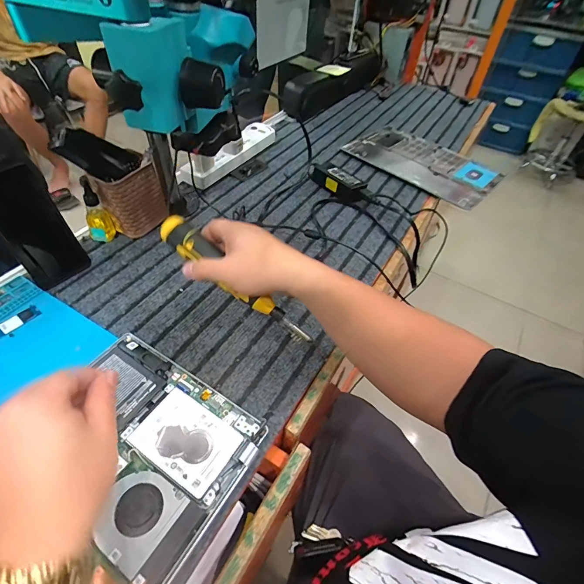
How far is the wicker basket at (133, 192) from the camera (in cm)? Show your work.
Edge pixels: (85, 176), (168, 215)
Physical size ≈ 14.6 cm
Size in the image = sqrt((168 - 85)^2 + (215 - 176)^2) = 92 px
Focal length ≈ 350 px
Distance = focal length * physical size / size in the image = 350 * 14.6 / 92 = 55.5 cm
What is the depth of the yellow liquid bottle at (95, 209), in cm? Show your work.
Edge pixels: (82, 176), (107, 242)
Physical size ≈ 11.0 cm
Size in the image = sqrt((107 - 82)^2 + (242 - 176)^2) = 71 px
Distance = focal length * physical size / size in the image = 350 * 11.0 / 71 = 54.2 cm
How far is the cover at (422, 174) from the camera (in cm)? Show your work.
Edge pixels: (361, 137), (486, 197)
Physical size ≈ 30.9 cm
Size in the image = sqrt((486 - 361)^2 + (197 - 137)^2) = 139 px
Distance = focal length * physical size / size in the image = 350 * 30.9 / 139 = 77.8 cm
